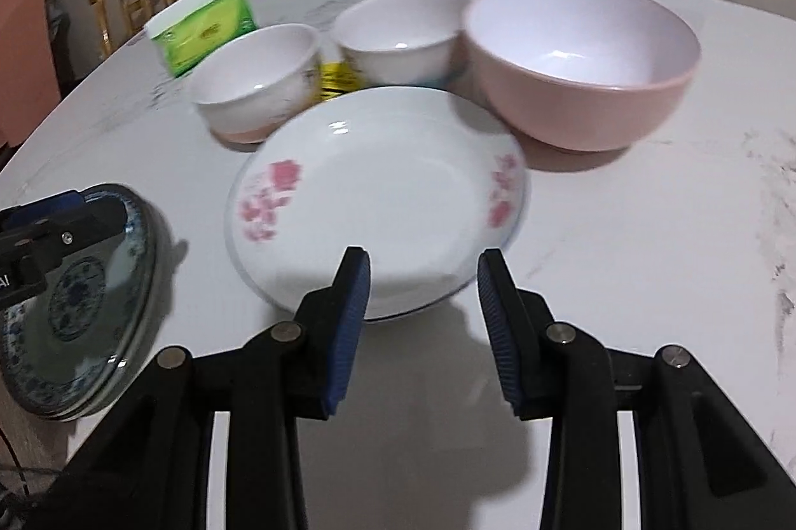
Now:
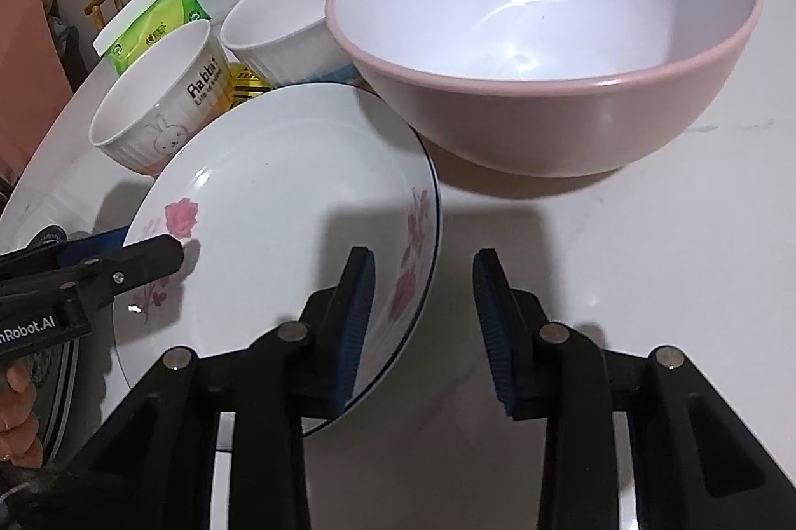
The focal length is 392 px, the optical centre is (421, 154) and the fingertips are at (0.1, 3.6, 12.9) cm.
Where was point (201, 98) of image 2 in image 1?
[310, 84]
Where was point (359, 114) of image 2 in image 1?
[452, 112]
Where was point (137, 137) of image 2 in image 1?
[255, 103]
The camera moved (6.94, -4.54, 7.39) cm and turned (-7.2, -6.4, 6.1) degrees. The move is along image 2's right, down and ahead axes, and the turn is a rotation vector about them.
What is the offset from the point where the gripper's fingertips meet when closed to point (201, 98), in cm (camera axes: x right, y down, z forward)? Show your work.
In image 1: (310, 84)
Lens distortion: too large to triangulate
Estimated depth ≈ 19.7 cm
Right of the camera ≈ -12.6 cm
Down from the camera ≈ -3.2 cm
From the fingertips = (right, down, depth) - fingertips = (-12.6, -3.2, 19.7) - (0.1, 3.6, 12.9) = (-12.7, -6.8, 6.8) cm
Between the fingers? no
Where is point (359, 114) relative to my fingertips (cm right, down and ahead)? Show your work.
In image 1: (452, 112)
Lens distortion: small
Without the rotation = (452, 112) rotated by (7.2, 6.4, -6.1) degrees = (490, 55)
Disparity in x = 490 - 359 = 131 px
Pixels from centre = 490 - 421 = 69 px
Depth = (focal length · move right - pixels from centre · move ahead) / disparity = (392 · 6.94 - 69 · 7.39) / 131 = (2720.48 - 509.91) / 131 = 2210.57 / 131 = 16.9 cm
Right of the camera = (x - centre x) · depth / focal length = (359 - 421) · 16.9 / 392 = -2.7 cm
Down from the camera = (y - centre y) · depth / focal length = (114 - 154) · 16.9 / 392 = -1.7 cm
From the fingertips = (right, down, depth) - fingertips = (-2.7, -1.7, 16.9) - (0.1, 3.6, 12.9) = (-2.8, -5.3, 4.0) cm
Between the fingers? no
